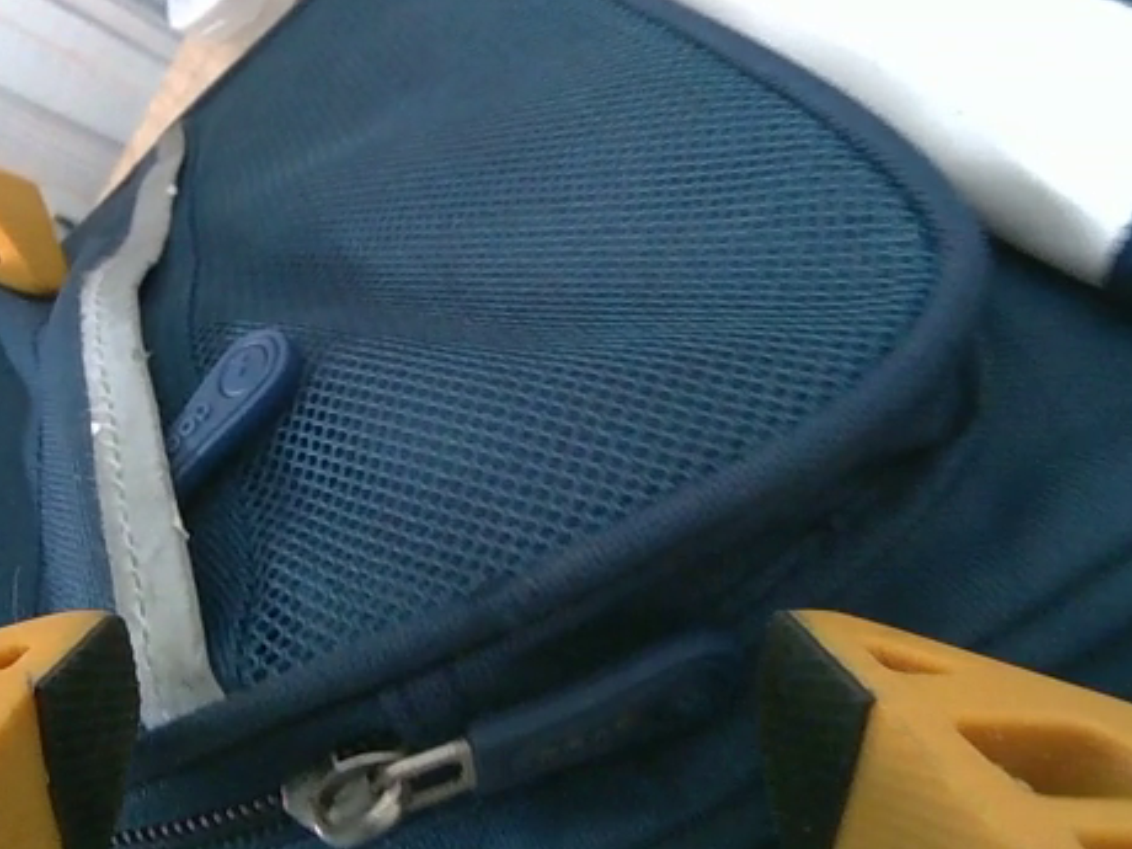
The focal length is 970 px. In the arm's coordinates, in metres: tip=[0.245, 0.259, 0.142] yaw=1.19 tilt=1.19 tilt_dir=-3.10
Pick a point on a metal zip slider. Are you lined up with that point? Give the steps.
Metal zip slider: pixel (350, 803)
Spot straight below the gripper: (510, 684)
Offset right in the image: about -0.019 m
Offset up in the image: about -0.011 m
Image right, in the arm's axes = (cos(yaw), sin(yaw)) = (cos(1.19), sin(1.19)) = (0.372, 0.928)
Image up, in the arm's axes = (-sin(yaw), cos(yaw)) = (-0.928, 0.372)
Move = offset right * image right + offset up * image up = -0.019 * (0.372, 0.928) + (-0.011) * (-0.928, 0.372) = (0.003, -0.022) m
Target = tip + move = (0.245, 0.259) + (0.003, -0.022) = (0.248, 0.237) m
Length of the move = sqrt(0.003^2 + (-0.022)^2) = 0.022 m
Lined up (within 0.02 m)? 0.022 >= 0.02, so no
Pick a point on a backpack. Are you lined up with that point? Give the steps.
Backpack: pixel (525, 343)
Spot straight below the gripper: (510, 684)
Offset right in the image: about -0.002 m
Offset up in the image: about 0.043 m
Image right, in the arm's axes = (cos(yaw), sin(yaw)) = (cos(1.19), sin(1.19)) = (0.372, 0.928)
Image up, in the arm's axes = (-sin(yaw), cos(yaw)) = (-0.928, 0.372)
Move = offset right * image right + offset up * image up = -0.002 * (0.372, 0.928) + 0.043 * (-0.928, 0.372) = (-0.041, 0.014) m
Target = tip + move = (0.245, 0.259) + (-0.041, 0.014) = (0.204, 0.273) m
Length of the move = sqrt((-0.041)^2 + 0.014^2) = 0.043 m
Lined up (within 0.02 m)? 0.043 >= 0.02, so no
